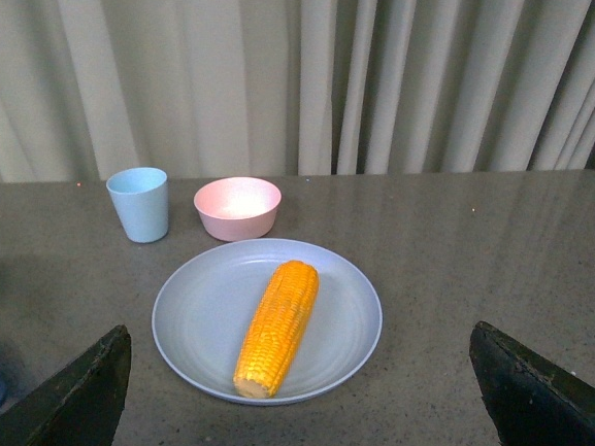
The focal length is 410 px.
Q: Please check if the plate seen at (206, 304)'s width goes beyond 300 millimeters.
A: no
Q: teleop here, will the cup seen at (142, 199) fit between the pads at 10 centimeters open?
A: yes
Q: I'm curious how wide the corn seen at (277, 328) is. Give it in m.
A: about 0.046 meters
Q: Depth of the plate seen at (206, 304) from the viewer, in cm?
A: about 43.6 centimeters
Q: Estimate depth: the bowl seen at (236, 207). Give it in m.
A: about 0.599 meters
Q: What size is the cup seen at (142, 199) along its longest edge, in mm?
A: about 100 millimeters
